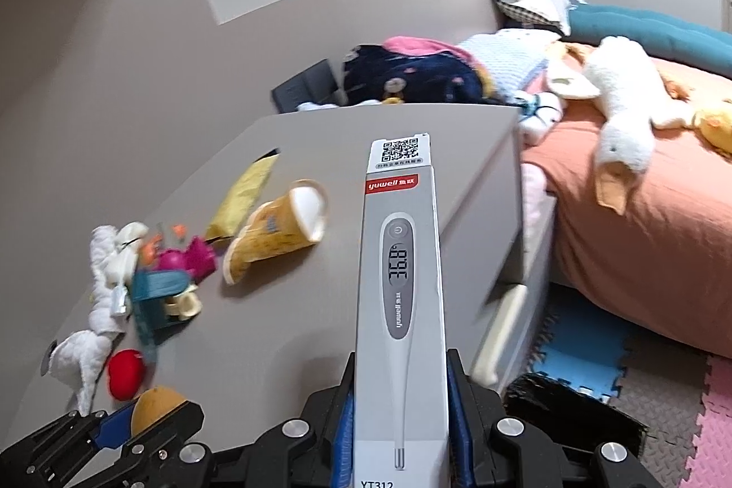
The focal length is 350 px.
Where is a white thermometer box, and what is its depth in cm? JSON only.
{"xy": [400, 462], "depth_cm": 8.0}
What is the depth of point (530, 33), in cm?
119.9
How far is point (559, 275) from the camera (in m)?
0.872
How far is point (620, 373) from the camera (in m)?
0.797
